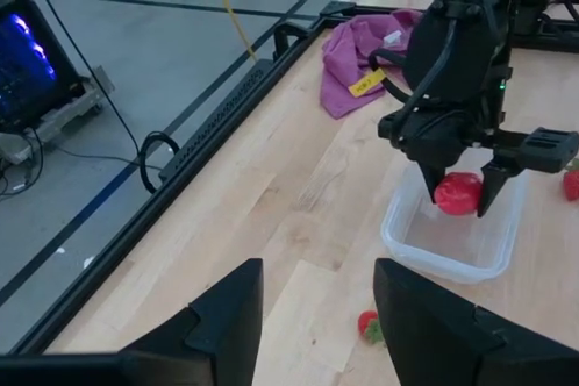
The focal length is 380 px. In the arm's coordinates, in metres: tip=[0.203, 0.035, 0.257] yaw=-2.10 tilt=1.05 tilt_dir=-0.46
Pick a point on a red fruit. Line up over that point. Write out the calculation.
Red fruit: pixel (459, 187)
Spot straight below the gripper: below the image
Error right in the image ≈ 0.141 m
Error up in the image ≈ 0.208 m
Image right, in the arm's axes = (cos(yaw), sin(yaw)) = (cos(-2.10), sin(-2.10)) = (-0.505, -0.863)
Image up, in the arm's axes = (-sin(yaw), cos(yaw)) = (0.863, -0.505)
Move = error right × image right + error up × image up = 0.141 × (-0.505, -0.863) + 0.208 × (0.863, -0.505) = (0.108, -0.227) m
Goal = tip + move = (0.203, 0.035) + (0.108, -0.227) = (0.311, -0.192) m
Distance to move = √(0.108² + (-0.227)²) = 0.251 m
Lined up to begin with (within 0.02 m)? 0.251 ≥ 0.02, so no
